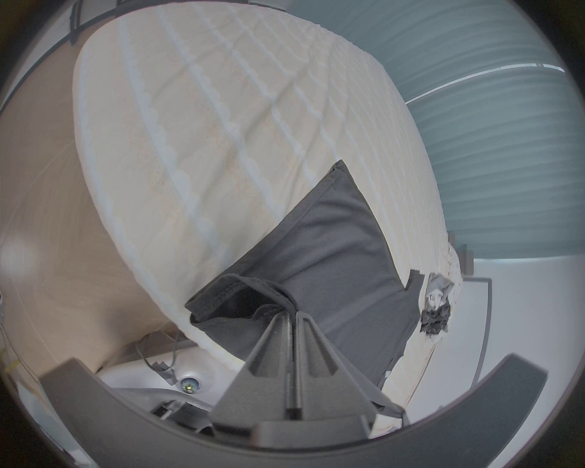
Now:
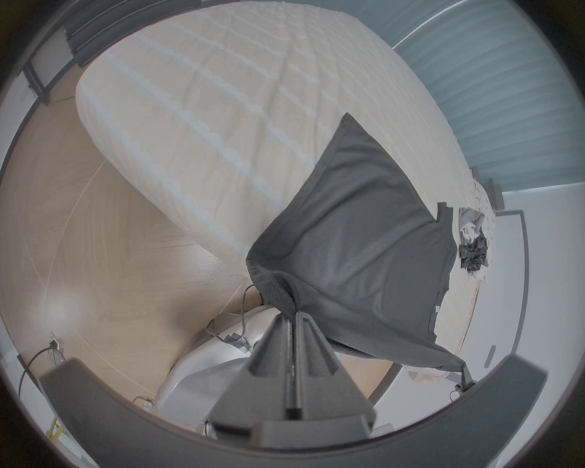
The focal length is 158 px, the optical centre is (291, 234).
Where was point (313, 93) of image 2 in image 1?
[311, 128]
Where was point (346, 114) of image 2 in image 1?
[340, 162]
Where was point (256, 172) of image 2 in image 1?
[205, 212]
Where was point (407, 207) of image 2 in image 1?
[379, 276]
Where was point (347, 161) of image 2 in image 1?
[325, 218]
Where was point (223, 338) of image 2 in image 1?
[150, 364]
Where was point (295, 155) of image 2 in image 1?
[262, 198]
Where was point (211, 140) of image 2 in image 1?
[163, 156]
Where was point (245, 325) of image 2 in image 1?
[176, 357]
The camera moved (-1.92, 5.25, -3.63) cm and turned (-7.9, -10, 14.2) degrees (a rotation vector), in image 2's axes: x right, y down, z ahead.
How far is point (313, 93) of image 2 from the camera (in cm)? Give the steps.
Match in image 1: (311, 128)
Lens distortion: too large to triangulate
Depth by eye ≈ 22.1 cm
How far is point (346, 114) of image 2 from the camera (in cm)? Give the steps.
Match in image 1: (340, 162)
Lens distortion: too large to triangulate
Depth by eye ≈ 24.2 cm
